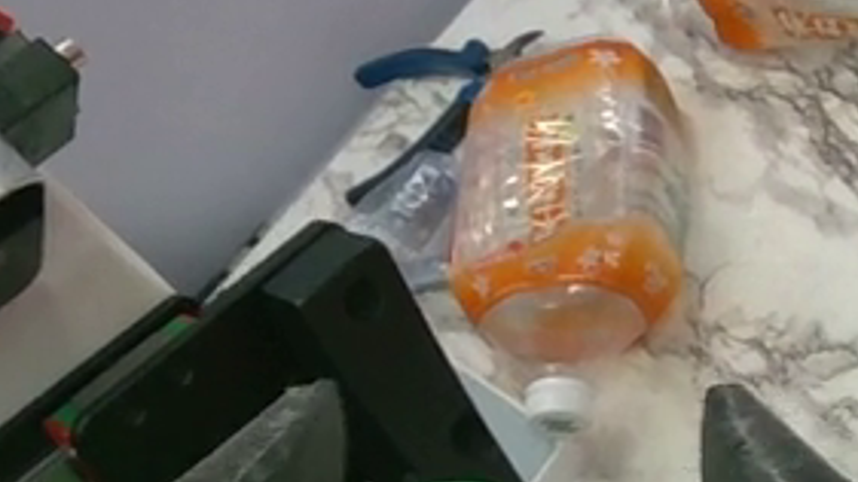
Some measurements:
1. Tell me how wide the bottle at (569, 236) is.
~110 millimetres
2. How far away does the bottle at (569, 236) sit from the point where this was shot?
~542 millimetres
